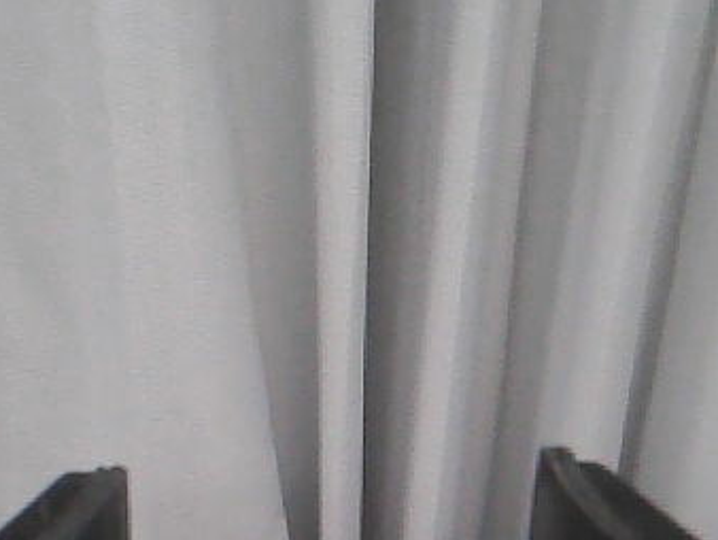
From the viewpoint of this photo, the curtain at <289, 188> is sixty-one centimetres away.
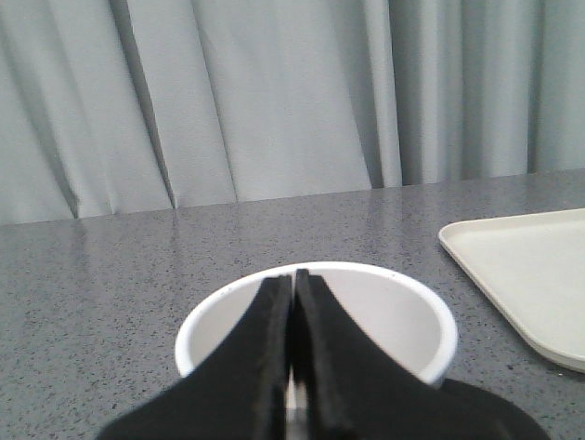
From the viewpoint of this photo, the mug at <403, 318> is nineteen centimetres away.
